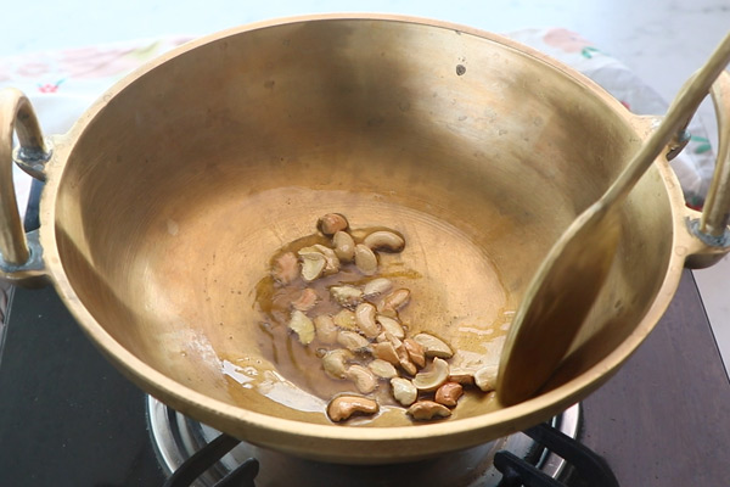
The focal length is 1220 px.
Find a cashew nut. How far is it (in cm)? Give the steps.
Position in the image: (351, 407)
Edges: (327, 409), (376, 404)
Apparent span = √((376 − 327)² + (409 − 404)²) = 49 px
Actual span ≈ 2.4 cm
Depth = focal length × actual span / apparent span = 1220 × 2.4 / 49 = 59.8 cm
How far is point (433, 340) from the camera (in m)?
0.643
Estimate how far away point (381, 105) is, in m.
0.719
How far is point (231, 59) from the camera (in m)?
0.677
